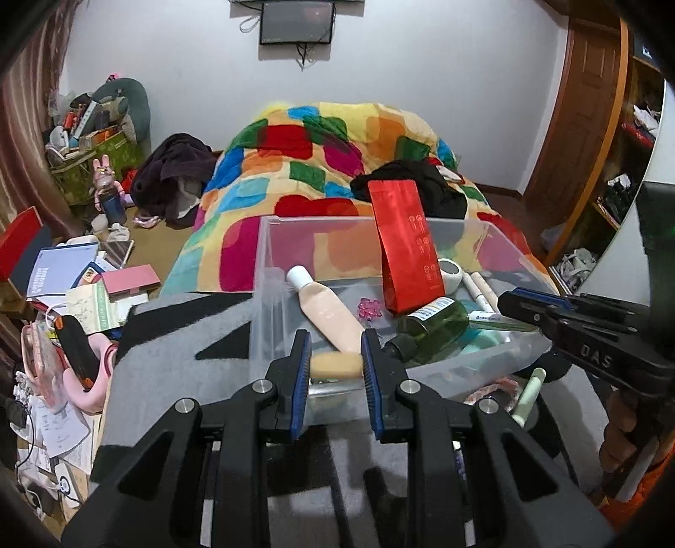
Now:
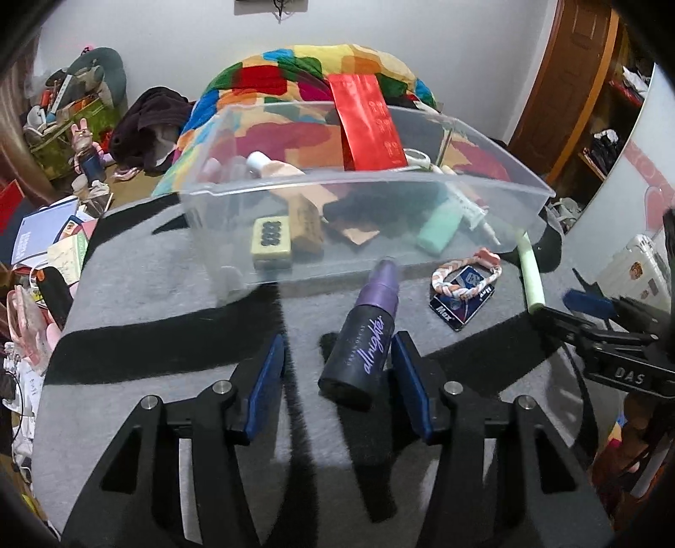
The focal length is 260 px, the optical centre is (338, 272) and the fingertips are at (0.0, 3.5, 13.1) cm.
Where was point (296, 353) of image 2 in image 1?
[343, 487]
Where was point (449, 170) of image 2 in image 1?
[479, 276]
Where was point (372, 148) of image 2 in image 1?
[412, 274]
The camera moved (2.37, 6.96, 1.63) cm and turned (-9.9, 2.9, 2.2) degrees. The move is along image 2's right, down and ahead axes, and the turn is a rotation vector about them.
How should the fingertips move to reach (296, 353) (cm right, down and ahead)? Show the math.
In image 1: (343, 487)
Lens distortion: too large to triangulate
Estimated depth ≈ 12.8 cm
Right of the camera ≈ -2.1 cm
Down from the camera ≈ 4.2 cm
Offset = (right, down, depth) - fingertips = (-2.1, 4.2, 12.8) - (0.0, 3.5, 13.1) = (-2.1, 0.7, -0.3) cm
Between the fingers? maybe
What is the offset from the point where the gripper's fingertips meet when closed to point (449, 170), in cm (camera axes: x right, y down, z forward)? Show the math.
In image 1: (479, 276)
Lens distortion: too large to triangulate
Estimated depth ≈ 26.7 cm
Right of the camera ≈ 13.1 cm
Down from the camera ≈ -11.9 cm
Offset = (right, down, depth) - fingertips = (13.1, -11.9, 26.7) - (0.0, 3.5, 13.1) = (13.1, -15.4, 13.6) cm
Between the fingers? no
